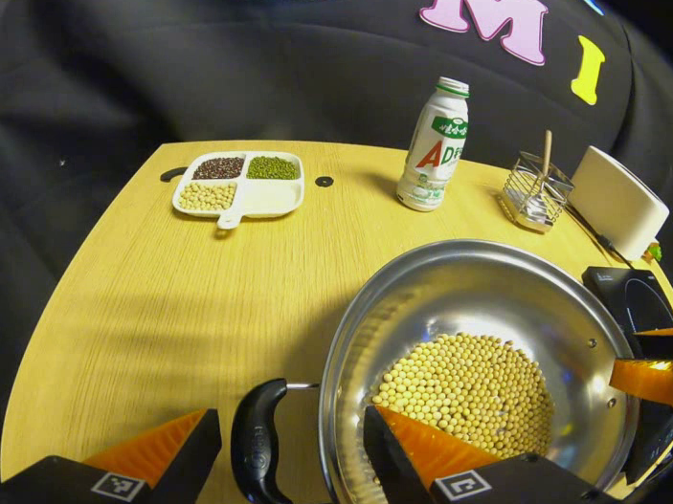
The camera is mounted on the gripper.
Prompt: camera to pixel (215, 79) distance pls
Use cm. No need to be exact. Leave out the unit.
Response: 43

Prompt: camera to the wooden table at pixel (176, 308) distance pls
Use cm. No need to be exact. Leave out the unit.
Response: 23

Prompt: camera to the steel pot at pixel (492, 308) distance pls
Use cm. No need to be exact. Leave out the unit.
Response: 25

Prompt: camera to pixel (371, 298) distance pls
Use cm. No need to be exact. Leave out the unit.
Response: 18

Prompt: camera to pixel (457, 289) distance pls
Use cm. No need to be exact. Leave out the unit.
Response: 24

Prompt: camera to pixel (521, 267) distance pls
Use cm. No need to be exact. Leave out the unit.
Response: 23

